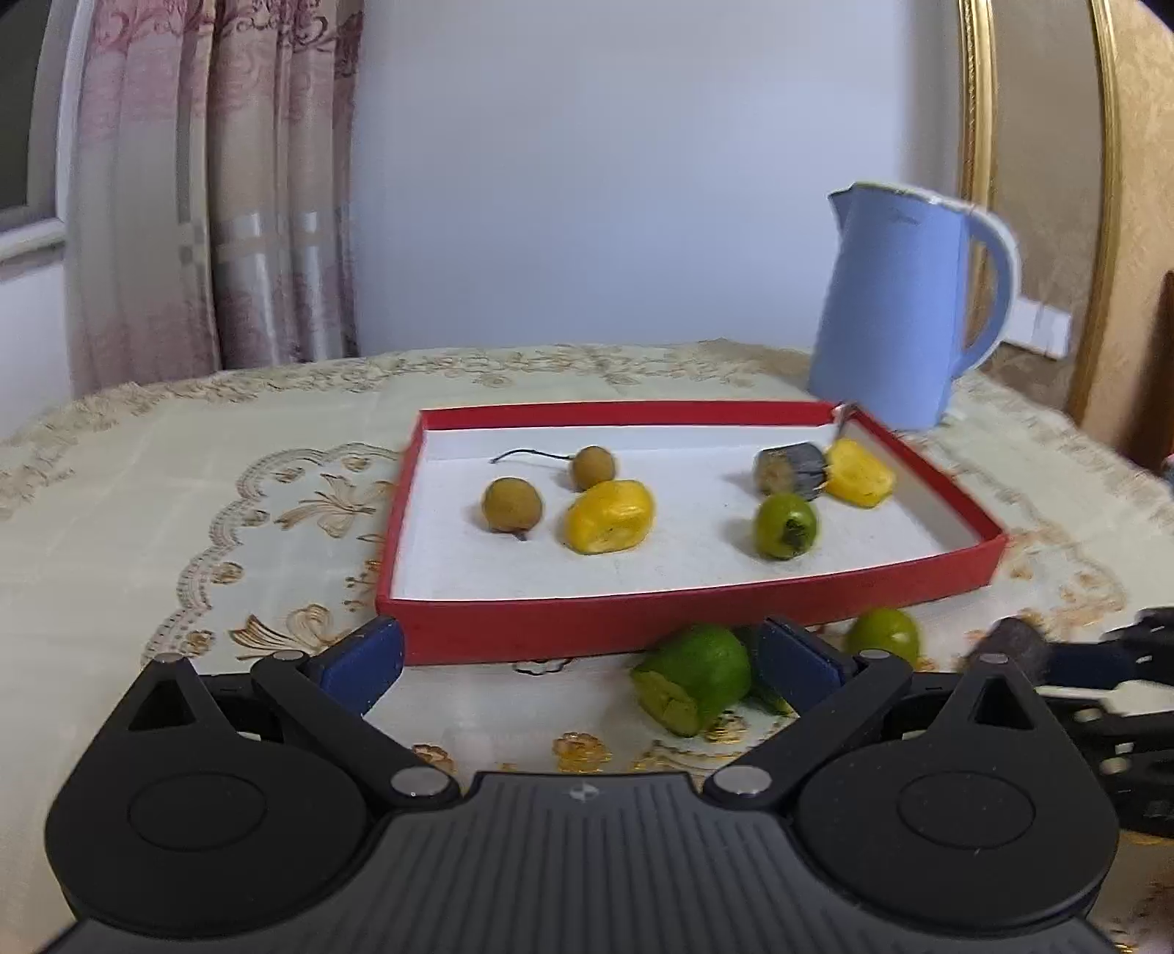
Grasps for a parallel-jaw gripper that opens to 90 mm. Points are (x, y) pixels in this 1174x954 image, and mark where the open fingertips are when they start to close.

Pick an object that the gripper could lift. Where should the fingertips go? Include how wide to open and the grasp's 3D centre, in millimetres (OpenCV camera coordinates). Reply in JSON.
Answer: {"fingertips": [[547, 550], [666, 521]], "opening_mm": 69, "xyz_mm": [14, 24, 278]}

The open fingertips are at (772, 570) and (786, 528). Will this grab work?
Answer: Yes

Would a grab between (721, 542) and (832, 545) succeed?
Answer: Yes

